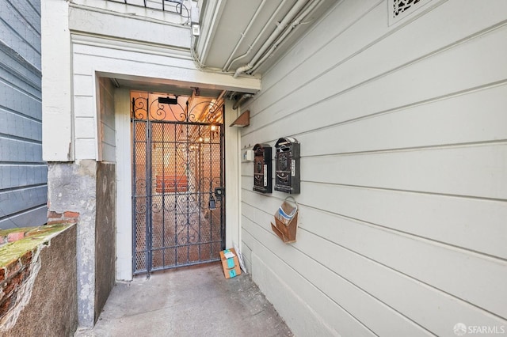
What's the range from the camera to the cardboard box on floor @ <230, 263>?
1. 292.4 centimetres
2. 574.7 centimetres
1
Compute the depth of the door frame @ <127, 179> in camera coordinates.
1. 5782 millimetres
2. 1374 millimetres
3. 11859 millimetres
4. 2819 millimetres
4
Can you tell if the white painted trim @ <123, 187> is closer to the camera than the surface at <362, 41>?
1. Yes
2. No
2
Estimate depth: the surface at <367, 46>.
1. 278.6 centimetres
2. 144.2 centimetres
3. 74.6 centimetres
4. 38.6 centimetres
2
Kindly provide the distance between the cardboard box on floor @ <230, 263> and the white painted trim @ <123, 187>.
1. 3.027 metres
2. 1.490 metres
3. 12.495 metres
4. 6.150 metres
2
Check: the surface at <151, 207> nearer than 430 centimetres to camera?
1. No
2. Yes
2
